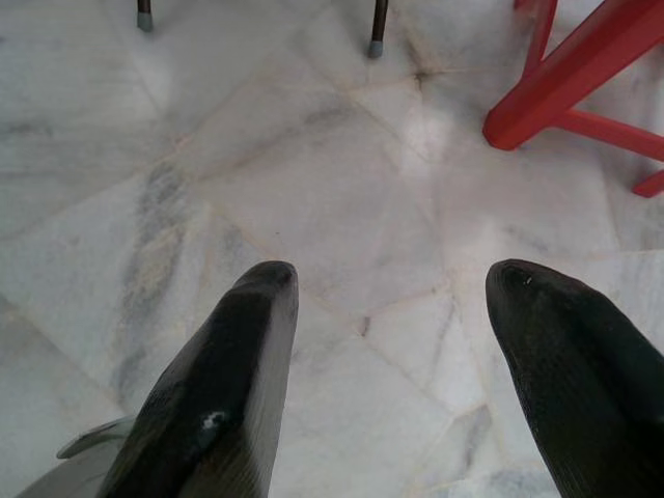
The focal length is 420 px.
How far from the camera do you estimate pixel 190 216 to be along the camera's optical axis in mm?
693

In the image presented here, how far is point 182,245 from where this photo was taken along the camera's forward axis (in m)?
0.684

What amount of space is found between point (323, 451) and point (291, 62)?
26.94 inches

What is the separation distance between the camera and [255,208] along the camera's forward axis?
2.317ft

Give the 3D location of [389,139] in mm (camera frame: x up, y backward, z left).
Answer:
(194, -770, -112)

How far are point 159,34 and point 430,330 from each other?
2.396 feet

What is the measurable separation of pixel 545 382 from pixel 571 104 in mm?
710

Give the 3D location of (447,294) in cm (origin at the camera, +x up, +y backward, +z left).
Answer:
(-8.5, -72.5, -20.6)

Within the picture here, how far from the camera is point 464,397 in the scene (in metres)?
0.697

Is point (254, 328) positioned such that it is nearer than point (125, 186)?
Yes

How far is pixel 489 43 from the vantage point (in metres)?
0.850

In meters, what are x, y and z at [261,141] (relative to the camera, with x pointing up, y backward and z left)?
(0.181, -0.734, 0.117)

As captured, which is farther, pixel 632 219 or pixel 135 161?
pixel 632 219

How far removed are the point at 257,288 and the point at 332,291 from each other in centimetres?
62.8

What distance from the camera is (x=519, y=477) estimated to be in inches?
27.14

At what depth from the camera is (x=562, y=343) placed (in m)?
0.068

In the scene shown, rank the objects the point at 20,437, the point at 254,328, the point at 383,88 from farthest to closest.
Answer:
1. the point at 383,88
2. the point at 20,437
3. the point at 254,328

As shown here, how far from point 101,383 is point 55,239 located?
24.0 centimetres

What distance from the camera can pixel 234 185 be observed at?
0.709 meters

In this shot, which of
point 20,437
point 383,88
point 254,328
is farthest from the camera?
point 383,88

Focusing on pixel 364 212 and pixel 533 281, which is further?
pixel 364 212

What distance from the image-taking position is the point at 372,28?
0.781 m

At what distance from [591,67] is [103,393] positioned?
2.781 feet
